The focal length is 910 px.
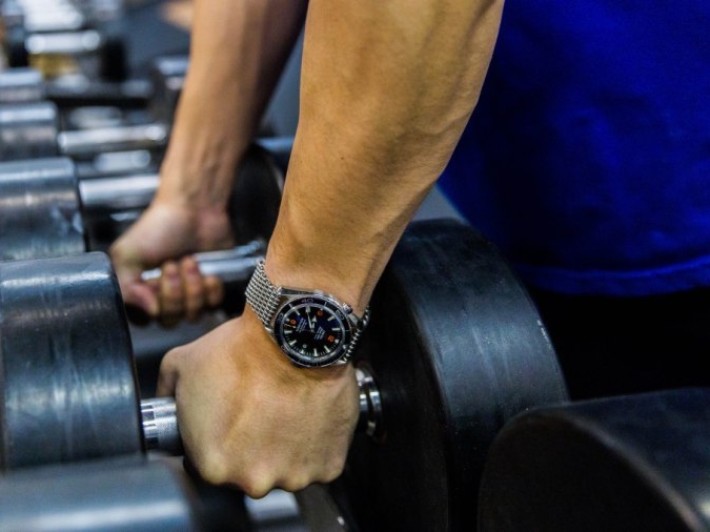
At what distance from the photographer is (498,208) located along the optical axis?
818 mm

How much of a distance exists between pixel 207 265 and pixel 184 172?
11cm

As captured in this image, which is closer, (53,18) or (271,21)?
(271,21)

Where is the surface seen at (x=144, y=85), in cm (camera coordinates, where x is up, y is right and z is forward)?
(34, -40, 170)

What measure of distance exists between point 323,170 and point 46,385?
0.21 metres

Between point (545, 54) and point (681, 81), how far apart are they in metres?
0.10

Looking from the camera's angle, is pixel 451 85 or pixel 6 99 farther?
pixel 6 99

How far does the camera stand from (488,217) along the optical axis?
84 cm

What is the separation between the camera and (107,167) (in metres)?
1.90

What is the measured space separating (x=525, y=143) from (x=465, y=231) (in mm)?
100

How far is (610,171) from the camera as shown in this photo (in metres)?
0.70

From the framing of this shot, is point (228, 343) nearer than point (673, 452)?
No

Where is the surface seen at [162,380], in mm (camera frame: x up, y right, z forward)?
(-90, -152, 712)

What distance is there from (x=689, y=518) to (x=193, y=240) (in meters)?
0.73

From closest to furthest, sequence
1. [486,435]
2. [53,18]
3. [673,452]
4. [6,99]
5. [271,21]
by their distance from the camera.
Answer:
[673,452] < [486,435] < [271,21] < [6,99] < [53,18]

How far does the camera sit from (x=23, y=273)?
0.59 meters

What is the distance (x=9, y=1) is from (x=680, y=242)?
5.53 ft

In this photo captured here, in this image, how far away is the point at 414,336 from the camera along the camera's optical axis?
2.07 feet

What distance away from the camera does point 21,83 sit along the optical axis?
1.35m

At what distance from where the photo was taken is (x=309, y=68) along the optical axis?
1.80 ft

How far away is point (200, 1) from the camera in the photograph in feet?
3.41

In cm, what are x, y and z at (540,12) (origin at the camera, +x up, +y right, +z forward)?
(19, 14, 68)

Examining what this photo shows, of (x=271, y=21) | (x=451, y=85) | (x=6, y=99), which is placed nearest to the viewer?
(x=451, y=85)
